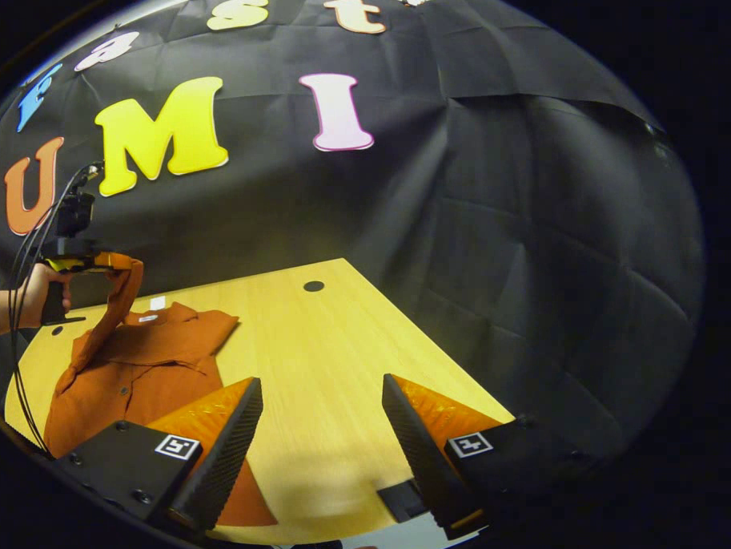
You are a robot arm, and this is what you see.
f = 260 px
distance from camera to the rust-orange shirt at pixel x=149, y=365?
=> 13 inches
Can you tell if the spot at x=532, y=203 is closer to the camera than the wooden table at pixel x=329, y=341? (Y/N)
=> N
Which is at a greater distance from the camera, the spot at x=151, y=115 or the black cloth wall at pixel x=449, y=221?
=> the black cloth wall at pixel x=449, y=221
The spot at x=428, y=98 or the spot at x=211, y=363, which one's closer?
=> the spot at x=211, y=363
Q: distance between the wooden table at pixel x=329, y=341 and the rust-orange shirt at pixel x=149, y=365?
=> 14 inches
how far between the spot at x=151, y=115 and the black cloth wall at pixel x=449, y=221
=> 38 inches
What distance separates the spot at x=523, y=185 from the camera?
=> 23 inches
